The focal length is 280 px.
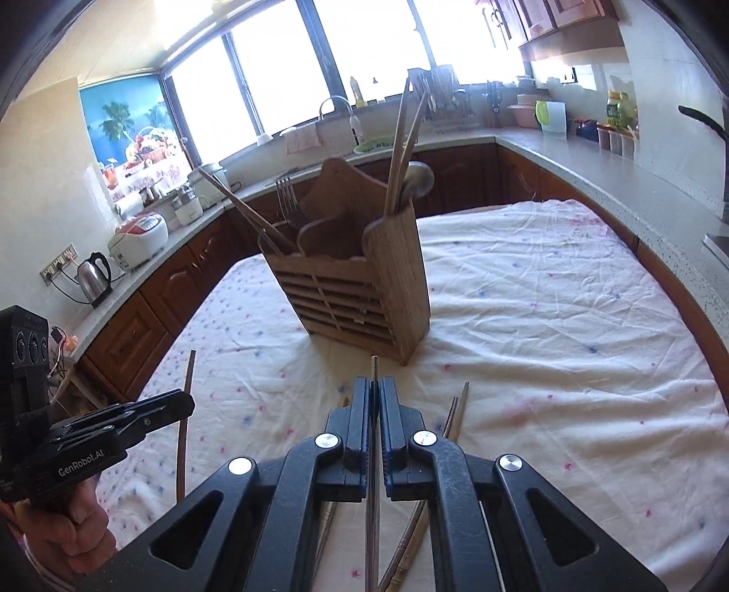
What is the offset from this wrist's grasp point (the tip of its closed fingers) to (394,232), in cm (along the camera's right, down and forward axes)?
(1.7, -9.7, 7.6)

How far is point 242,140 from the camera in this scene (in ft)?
5.615

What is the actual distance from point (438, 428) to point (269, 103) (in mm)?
2235

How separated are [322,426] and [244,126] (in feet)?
7.439

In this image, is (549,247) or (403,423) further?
(549,247)

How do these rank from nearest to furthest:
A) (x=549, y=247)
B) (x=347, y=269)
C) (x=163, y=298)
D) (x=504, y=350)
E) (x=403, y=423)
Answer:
1. (x=403, y=423)
2. (x=347, y=269)
3. (x=504, y=350)
4. (x=549, y=247)
5. (x=163, y=298)

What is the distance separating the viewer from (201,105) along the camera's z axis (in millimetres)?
1491

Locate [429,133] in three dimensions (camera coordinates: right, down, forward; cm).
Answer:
(32.3, -97.5, 127.6)

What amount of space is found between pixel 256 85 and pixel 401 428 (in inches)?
91.69

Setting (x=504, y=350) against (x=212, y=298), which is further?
(x=212, y=298)

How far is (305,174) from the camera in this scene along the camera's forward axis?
3.862 feet

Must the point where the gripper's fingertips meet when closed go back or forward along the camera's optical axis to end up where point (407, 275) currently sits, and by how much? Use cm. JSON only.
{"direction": "forward", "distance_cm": 10.4}

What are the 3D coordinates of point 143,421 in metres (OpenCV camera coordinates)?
(-0.137, 0.066, 0.118)

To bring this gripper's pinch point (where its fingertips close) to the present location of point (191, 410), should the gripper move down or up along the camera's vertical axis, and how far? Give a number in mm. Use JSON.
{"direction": "down", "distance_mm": 29}

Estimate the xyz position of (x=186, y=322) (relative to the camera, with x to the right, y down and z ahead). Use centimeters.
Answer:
(-83.4, 4.5, 107.8)

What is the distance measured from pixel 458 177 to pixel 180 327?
4.575 feet

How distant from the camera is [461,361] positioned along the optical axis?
0.807 feet

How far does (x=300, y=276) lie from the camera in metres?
0.263

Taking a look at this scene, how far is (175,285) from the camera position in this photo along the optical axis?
102.7 cm

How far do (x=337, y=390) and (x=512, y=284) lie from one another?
230mm

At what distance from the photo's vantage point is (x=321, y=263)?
0.228 meters

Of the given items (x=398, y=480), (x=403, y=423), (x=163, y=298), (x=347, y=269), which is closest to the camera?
(x=398, y=480)

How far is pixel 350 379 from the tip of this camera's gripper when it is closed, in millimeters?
142

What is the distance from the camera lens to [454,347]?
26.2 centimetres

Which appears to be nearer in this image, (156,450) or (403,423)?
(403,423)

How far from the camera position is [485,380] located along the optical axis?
0.223 metres

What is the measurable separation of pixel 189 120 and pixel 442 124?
6.644 ft
